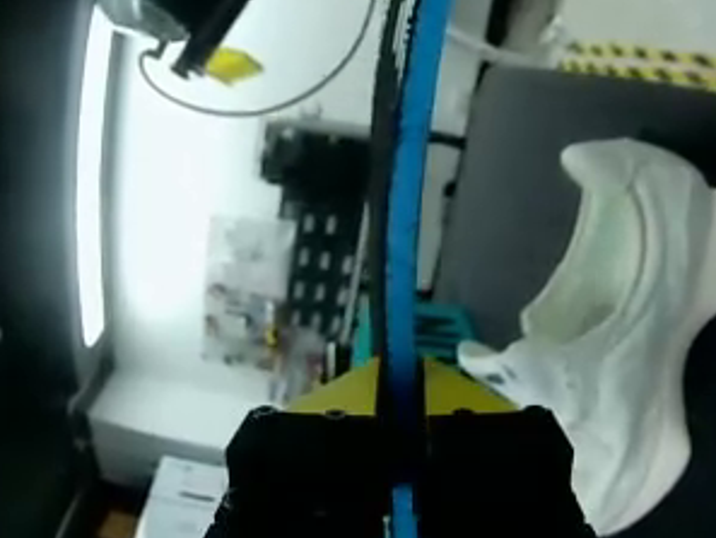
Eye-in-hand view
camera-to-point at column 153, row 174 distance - 326 cm
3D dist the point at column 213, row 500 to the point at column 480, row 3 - 371 cm
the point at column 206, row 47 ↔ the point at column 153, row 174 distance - 320 cm
